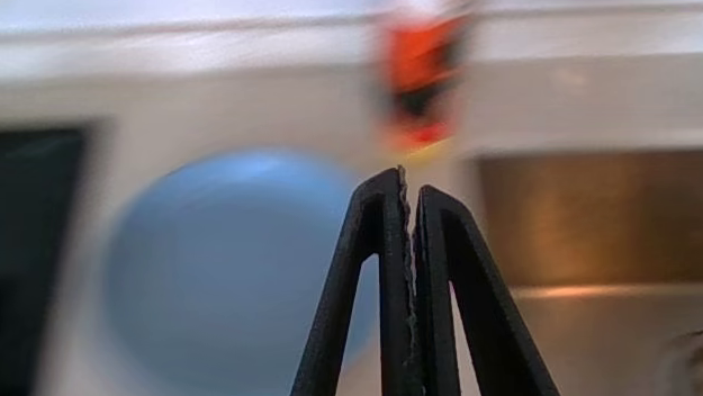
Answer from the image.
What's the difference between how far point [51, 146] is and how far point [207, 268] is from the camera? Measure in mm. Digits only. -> 82
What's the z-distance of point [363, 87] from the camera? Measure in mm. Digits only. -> 628
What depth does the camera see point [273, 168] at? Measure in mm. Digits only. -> 556
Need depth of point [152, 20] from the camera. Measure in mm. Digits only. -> 619
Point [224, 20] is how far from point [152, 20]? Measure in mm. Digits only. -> 61
